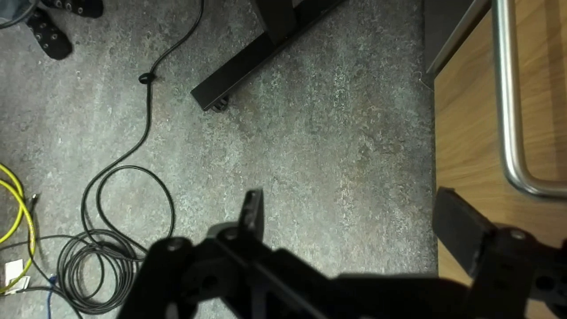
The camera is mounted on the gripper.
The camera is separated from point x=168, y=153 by 38.9 in.
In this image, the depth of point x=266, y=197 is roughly 36.0 in.
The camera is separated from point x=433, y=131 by 33.9 in.
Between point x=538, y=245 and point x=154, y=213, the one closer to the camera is point x=538, y=245.
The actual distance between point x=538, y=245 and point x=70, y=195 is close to 47.2 in.
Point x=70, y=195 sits 40.6 in from the camera.
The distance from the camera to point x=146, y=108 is 40.1 in.
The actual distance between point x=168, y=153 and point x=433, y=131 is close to 29.8 in.
